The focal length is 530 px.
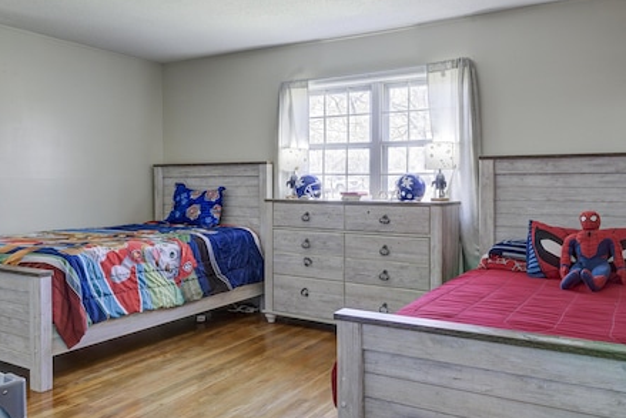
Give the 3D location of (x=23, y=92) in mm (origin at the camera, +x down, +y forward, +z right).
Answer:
(-911, 4235, -2243)

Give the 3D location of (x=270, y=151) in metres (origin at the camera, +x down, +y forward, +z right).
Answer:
(-0.51, 4.72, -0.37)

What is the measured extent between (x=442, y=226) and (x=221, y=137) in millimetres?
2451

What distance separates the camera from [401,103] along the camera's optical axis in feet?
13.5

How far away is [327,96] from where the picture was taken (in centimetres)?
448

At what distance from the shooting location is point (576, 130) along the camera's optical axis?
132 inches

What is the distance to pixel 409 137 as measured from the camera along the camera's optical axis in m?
4.09

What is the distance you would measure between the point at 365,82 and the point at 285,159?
90 centimetres

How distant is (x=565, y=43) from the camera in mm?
3378

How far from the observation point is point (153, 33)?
13.9 ft

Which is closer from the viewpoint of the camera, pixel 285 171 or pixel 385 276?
pixel 385 276

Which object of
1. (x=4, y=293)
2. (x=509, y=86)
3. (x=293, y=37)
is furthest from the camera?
(x=293, y=37)

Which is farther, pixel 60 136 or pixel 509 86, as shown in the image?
pixel 60 136

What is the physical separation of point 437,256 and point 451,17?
5.64ft

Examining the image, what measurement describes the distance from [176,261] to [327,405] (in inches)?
64.8

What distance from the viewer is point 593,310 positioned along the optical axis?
2.04 m

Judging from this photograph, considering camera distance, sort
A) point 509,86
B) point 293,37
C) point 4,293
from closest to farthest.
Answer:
point 4,293 < point 509,86 < point 293,37

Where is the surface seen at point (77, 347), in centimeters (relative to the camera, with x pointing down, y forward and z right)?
(80, 314, -135)

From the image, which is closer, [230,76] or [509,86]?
[509,86]

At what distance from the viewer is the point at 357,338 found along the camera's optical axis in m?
1.83

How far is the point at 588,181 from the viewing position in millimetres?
3220

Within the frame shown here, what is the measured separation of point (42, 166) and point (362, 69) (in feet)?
8.84

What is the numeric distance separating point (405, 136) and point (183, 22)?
6.13ft
